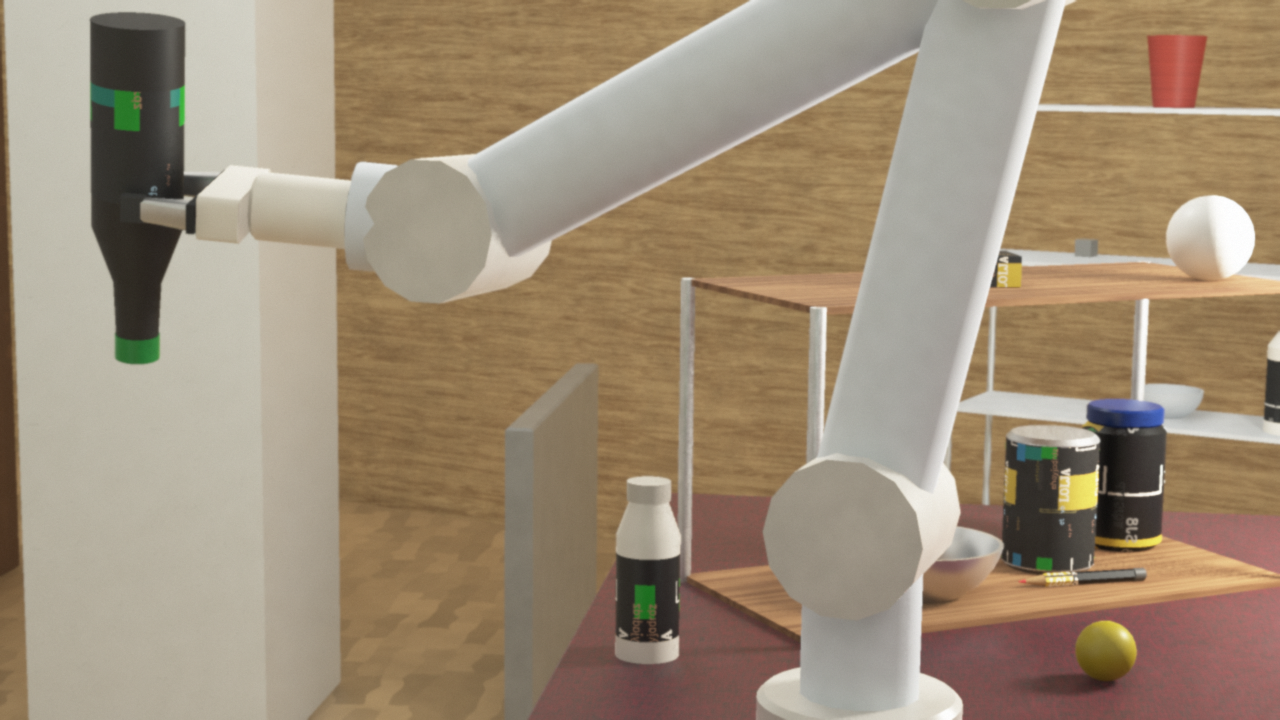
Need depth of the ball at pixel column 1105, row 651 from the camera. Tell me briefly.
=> Somewhere near 1.30 metres.
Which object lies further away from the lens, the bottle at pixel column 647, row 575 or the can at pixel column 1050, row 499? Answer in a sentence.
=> The can is more distant.
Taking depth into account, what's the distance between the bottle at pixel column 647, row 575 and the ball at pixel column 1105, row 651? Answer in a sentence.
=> It comes to 0.31 metres.
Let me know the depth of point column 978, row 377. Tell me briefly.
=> Approximately 3.99 metres.
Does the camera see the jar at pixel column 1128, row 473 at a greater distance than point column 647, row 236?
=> no
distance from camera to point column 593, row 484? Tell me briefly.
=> 3.66 metres, roughly.
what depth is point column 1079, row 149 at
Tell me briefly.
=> Looks like 3.83 metres.
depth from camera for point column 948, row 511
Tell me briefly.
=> About 1.16 metres from the camera.
